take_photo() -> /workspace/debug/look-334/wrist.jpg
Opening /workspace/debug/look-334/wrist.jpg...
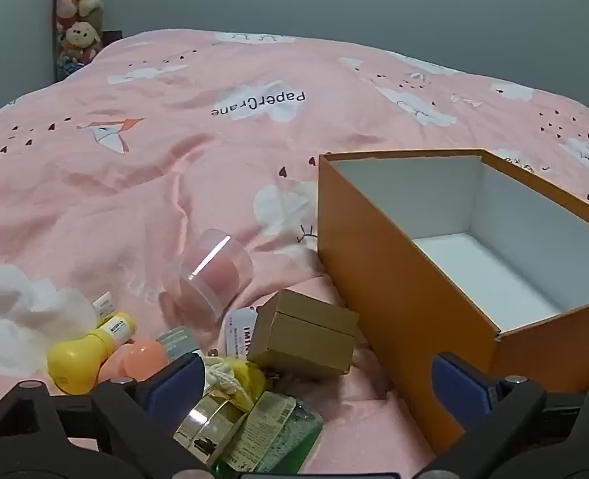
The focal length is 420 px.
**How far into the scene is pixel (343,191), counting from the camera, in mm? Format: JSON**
{"result_mm": 353}

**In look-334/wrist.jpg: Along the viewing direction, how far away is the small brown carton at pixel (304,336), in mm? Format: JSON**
{"result_mm": 261}

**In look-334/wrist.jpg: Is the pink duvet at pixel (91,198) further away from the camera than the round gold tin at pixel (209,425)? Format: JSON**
{"result": true}

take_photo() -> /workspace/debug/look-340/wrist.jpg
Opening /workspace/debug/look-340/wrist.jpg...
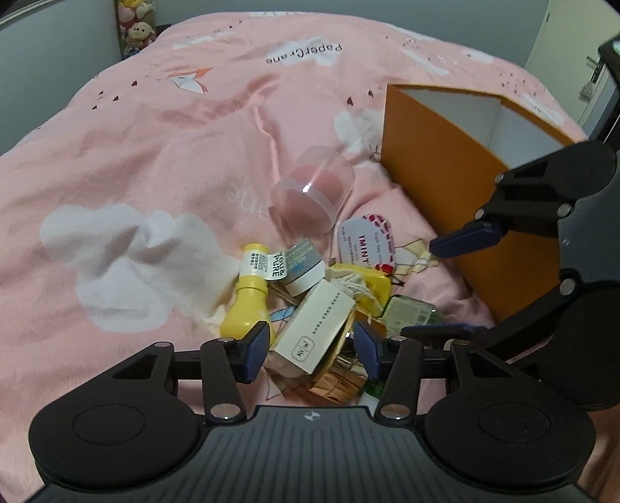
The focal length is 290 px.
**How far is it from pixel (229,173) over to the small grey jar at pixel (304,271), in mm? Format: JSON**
{"result_mm": 109}

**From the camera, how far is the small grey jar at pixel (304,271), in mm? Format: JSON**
{"result_mm": 226}

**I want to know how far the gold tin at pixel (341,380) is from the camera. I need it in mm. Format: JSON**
{"result_mm": 177}

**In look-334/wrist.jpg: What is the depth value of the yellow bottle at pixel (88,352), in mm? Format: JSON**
{"result_mm": 254}

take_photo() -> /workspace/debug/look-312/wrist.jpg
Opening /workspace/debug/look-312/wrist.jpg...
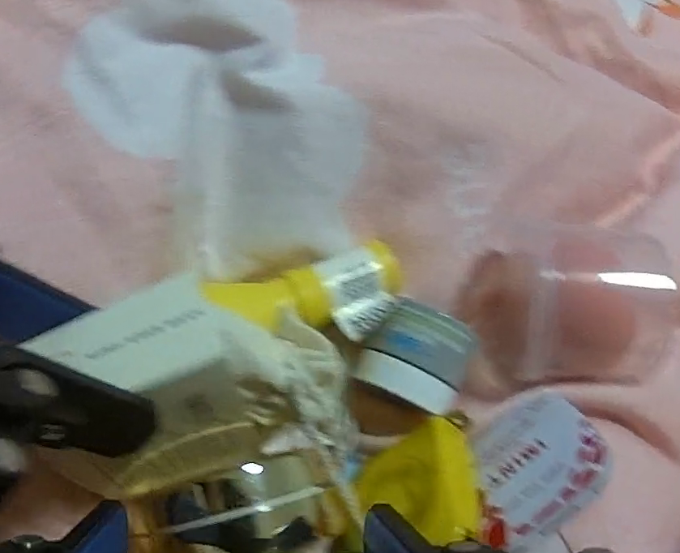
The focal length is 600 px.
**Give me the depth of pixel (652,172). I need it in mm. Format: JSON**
{"result_mm": 298}

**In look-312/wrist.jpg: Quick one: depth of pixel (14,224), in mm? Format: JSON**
{"result_mm": 175}

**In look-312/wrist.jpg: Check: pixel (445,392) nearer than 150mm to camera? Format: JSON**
{"result": false}

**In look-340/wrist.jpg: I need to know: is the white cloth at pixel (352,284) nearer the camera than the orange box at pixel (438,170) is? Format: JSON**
{"result": true}

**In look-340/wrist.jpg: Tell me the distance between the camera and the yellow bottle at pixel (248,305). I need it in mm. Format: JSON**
{"result_mm": 199}

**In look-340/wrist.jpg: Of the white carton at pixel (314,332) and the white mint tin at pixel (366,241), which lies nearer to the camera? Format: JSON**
{"result": "white carton"}

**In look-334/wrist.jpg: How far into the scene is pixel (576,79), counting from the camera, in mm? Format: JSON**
{"result_mm": 2086}

